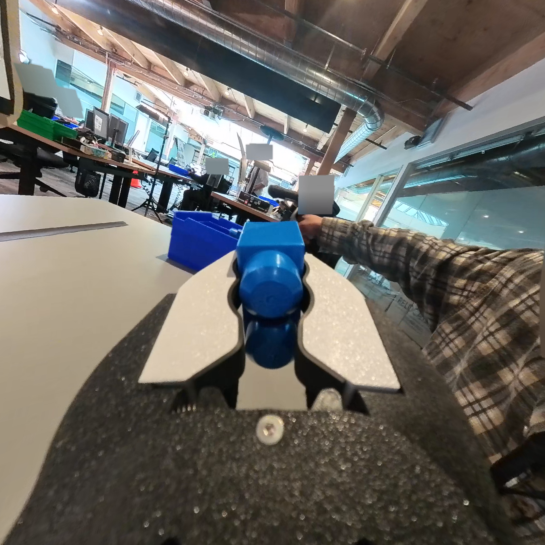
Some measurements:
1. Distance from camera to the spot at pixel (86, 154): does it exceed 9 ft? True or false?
false
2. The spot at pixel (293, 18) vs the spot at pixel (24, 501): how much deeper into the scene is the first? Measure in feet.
About 8.2 ft further away.
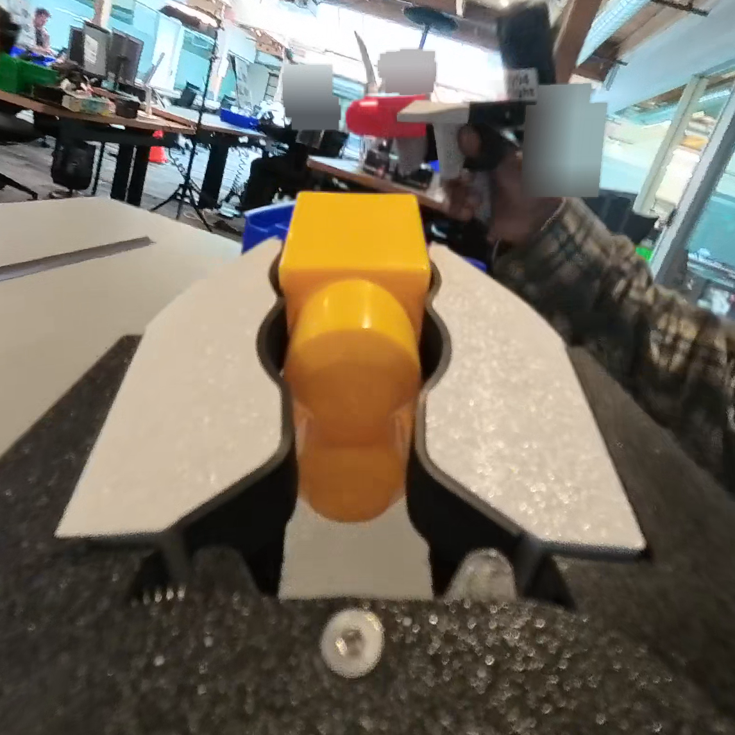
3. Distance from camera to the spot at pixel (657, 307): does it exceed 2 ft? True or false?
false
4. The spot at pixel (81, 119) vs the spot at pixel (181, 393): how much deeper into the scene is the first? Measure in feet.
About 6.4 ft further away.
